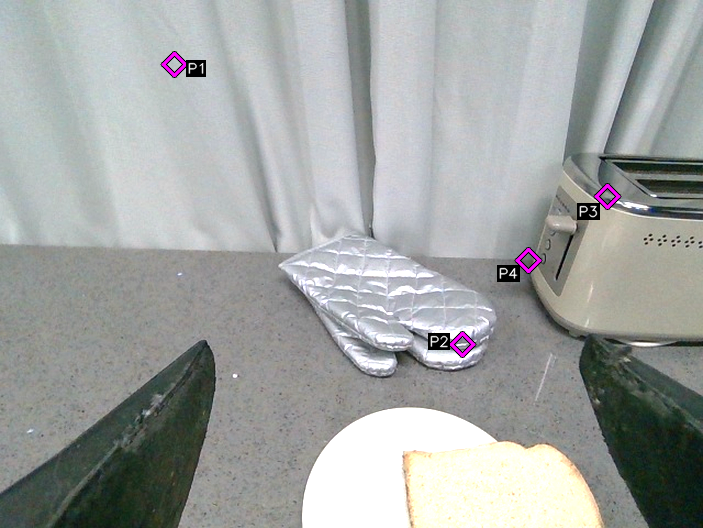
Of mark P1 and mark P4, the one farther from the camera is mark P4.
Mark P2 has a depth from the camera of 475 millimetres.
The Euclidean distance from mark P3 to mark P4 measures 247 millimetres.
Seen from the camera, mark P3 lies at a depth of 449 millimetres.
